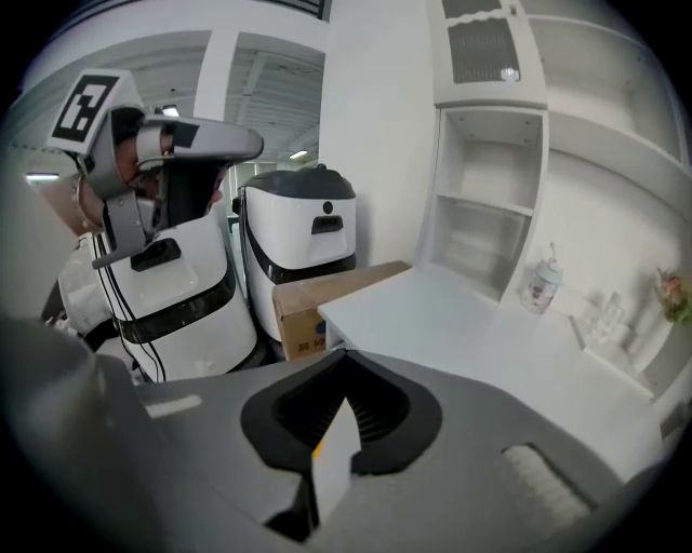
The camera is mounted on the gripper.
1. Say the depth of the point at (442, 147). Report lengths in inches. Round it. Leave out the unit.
13
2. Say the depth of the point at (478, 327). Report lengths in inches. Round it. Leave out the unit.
11
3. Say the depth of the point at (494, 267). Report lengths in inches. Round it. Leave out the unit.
19
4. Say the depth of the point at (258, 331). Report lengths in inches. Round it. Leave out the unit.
33
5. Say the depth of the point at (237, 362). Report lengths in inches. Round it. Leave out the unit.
24
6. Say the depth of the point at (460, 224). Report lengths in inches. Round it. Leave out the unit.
22
